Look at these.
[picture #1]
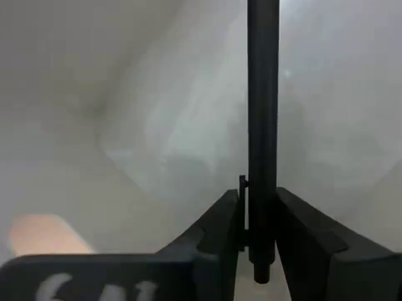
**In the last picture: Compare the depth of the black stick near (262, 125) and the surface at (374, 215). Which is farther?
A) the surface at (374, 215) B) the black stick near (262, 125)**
A

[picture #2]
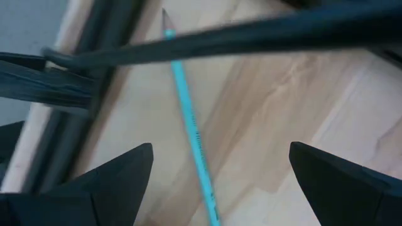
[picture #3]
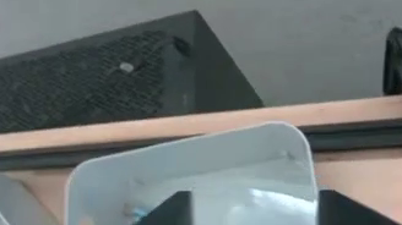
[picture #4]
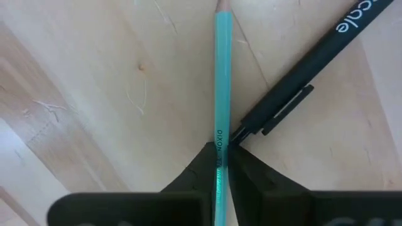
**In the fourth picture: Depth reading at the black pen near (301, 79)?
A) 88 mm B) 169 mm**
A

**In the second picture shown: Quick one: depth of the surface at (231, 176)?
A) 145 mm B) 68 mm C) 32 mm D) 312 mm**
A

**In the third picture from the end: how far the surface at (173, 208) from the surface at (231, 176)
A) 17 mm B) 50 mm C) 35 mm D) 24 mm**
B

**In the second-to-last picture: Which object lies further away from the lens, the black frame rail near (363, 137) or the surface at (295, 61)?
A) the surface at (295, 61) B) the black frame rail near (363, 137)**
A

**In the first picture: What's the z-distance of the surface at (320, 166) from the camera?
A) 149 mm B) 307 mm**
A

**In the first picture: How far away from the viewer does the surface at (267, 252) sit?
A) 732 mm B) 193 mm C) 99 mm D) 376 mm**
C

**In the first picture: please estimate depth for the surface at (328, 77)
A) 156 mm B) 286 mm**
A

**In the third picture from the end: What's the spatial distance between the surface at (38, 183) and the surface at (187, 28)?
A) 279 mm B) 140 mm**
B

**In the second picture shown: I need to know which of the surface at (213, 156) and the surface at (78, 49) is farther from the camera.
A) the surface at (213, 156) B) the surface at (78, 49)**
A

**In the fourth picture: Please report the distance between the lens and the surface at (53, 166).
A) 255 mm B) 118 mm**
B

